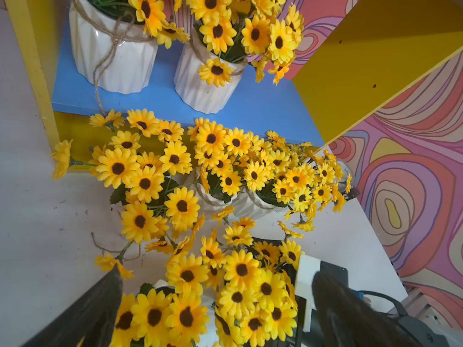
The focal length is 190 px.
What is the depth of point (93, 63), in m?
0.209
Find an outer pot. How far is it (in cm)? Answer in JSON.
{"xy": [125, 78], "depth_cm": 22.9}
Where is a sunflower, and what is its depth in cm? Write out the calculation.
Location: (219, 33)
Edge pixels: (203, 42), (235, 30)
Size in the image = √((235 − 203)² + (42 − 30)²) = 34 px
Real size ≈ 3.5 cm
Distance from the camera = focal length × real size ÷ size in the image = 190 × 3.5 ÷ 34 = 19.6 cm
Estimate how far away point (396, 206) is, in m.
0.648
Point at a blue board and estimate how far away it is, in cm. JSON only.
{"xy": [264, 106], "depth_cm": 39.5}
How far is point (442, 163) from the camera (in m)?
0.559
